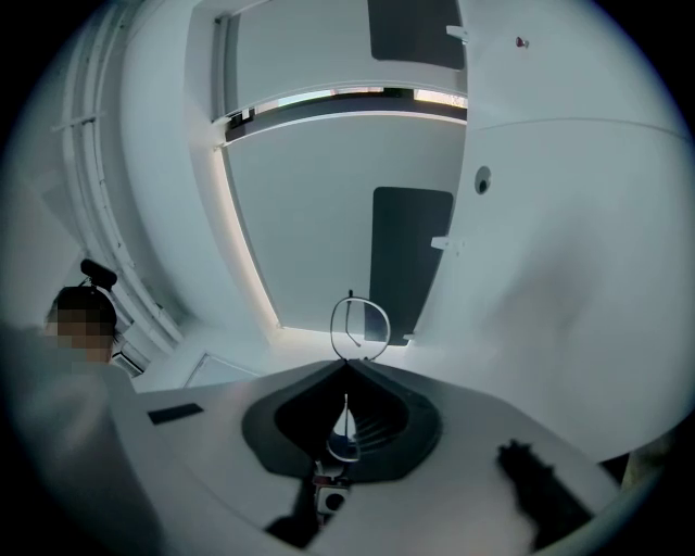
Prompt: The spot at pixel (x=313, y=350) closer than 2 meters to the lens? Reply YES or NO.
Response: YES

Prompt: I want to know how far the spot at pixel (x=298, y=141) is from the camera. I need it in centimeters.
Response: It's 53.2 centimeters away.

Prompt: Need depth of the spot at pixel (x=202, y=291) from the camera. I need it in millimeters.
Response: About 1001 millimeters.

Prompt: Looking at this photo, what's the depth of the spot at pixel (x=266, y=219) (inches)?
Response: Looks like 29.9 inches.

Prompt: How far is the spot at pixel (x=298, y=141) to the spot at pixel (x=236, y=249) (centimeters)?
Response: My estimate is 66.4 centimeters.

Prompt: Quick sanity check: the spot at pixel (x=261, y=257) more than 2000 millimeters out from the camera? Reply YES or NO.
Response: NO

